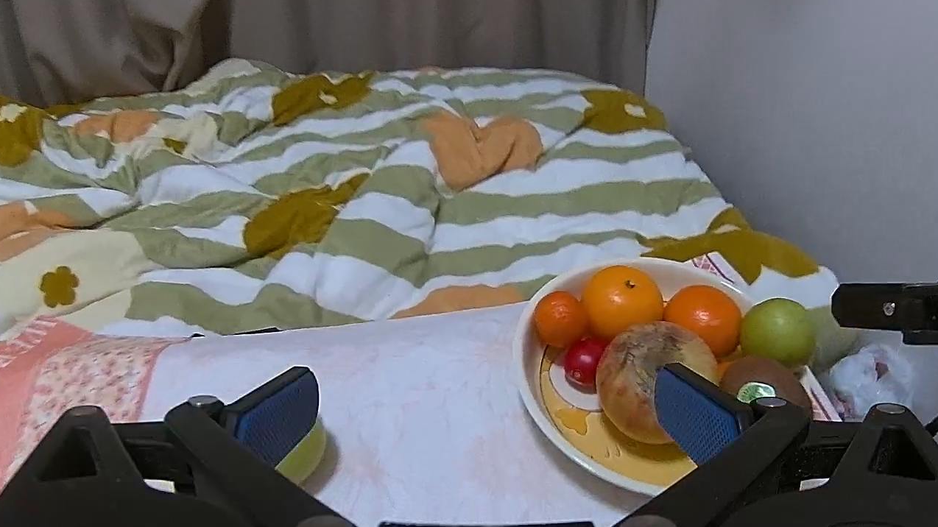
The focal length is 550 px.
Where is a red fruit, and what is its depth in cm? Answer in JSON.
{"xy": [584, 361], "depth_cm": 33.8}
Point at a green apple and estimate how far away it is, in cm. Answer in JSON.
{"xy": [776, 331], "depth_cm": 30.7}
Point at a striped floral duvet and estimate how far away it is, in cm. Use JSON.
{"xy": [340, 204], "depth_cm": 78.5}
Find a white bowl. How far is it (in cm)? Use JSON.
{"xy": [531, 383], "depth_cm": 32.2}
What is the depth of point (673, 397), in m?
0.13
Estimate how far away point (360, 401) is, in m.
0.34
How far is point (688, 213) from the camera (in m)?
0.82
